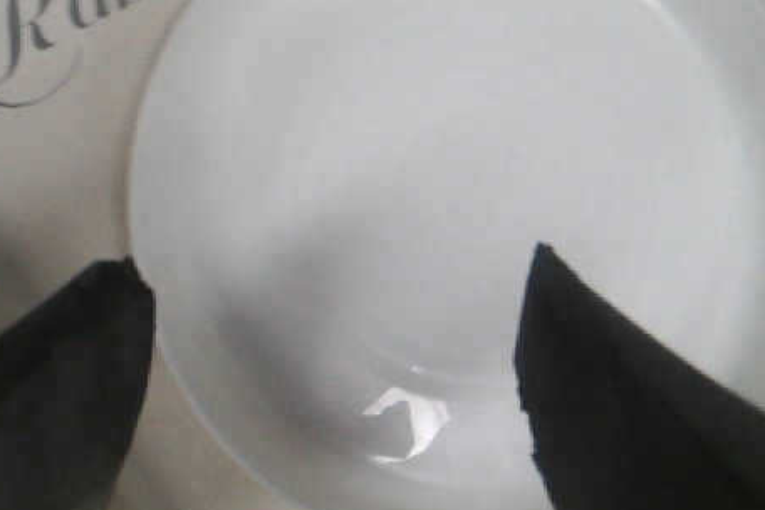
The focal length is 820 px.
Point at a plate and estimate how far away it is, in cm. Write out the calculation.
Location: (470, 59)
Endpoints: (182, 384), (763, 13)
Span in the image = √((763 - 182)² + (384 - 13)²) = 689 px
True span ≈ 18.3 cm
Distance = focal length · true span / span in the image = 820 · 18.3 / 689 = 21.8 cm
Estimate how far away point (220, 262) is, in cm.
20.5
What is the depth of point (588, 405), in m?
0.096
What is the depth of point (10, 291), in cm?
19.6
